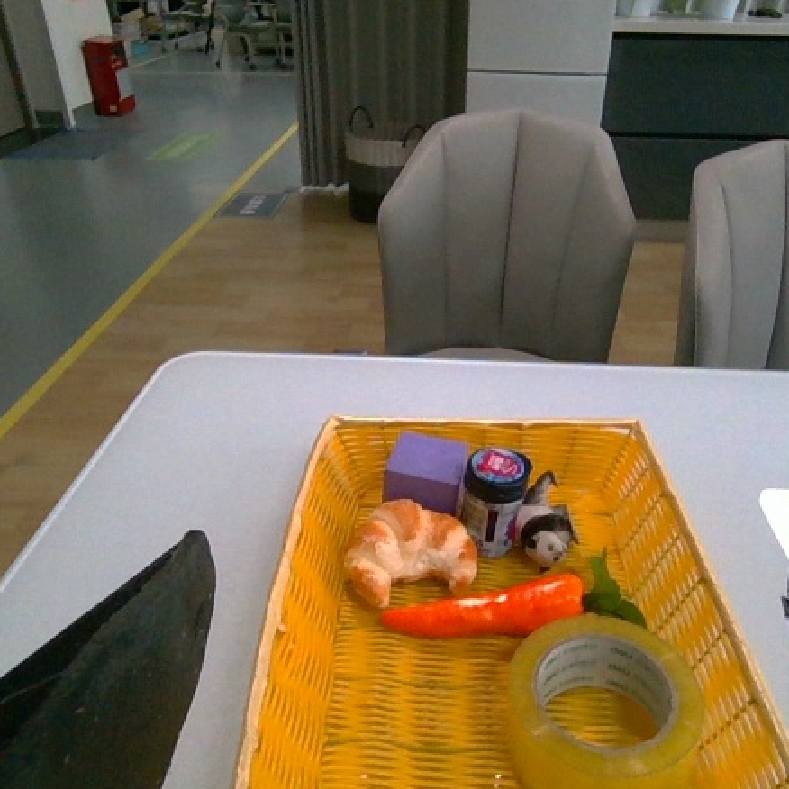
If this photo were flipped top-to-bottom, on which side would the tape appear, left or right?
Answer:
right
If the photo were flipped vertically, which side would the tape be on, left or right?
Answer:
right
